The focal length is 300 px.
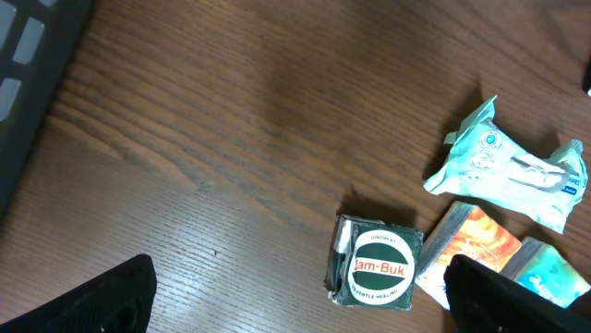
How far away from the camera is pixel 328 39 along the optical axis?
0.772 ft

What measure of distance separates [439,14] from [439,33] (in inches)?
0.61

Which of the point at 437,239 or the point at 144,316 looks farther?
the point at 437,239

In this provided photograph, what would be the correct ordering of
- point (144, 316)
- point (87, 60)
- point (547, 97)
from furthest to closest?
point (547, 97)
point (87, 60)
point (144, 316)

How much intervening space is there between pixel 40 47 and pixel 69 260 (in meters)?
0.153

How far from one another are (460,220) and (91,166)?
28.3 centimetres

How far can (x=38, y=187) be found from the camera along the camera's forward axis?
8.75 inches

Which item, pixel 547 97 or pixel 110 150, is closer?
pixel 110 150

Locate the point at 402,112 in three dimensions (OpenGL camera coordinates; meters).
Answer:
(0.085, 0.044, -0.243)

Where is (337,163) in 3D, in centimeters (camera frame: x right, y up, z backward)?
(3.2, 0.3, -24.0)

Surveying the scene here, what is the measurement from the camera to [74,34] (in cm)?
21.4

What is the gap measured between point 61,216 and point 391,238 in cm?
24.8

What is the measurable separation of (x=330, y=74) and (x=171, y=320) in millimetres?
231

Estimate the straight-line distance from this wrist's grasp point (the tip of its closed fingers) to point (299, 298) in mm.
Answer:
164

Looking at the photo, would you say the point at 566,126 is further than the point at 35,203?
Yes

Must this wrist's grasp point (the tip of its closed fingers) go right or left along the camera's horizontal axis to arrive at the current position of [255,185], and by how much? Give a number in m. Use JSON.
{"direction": "left", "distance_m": 0.032}

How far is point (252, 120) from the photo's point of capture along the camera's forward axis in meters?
0.233

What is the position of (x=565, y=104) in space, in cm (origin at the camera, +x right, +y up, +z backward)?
(22.9, 5.4, -25.4)

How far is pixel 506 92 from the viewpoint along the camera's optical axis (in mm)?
249

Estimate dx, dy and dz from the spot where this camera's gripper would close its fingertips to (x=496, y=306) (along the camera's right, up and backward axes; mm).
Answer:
(47, 1, 26)

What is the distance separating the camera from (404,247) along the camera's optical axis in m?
0.220

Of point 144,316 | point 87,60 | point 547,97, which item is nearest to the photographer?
point 144,316

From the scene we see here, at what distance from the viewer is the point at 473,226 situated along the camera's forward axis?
221 mm

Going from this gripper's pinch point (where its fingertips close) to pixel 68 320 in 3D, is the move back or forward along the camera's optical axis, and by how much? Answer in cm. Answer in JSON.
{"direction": "back", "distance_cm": 3.3}

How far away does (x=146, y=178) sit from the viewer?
9.00 inches

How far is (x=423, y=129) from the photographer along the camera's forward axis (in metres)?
0.245

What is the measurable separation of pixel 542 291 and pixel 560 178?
0.081 m
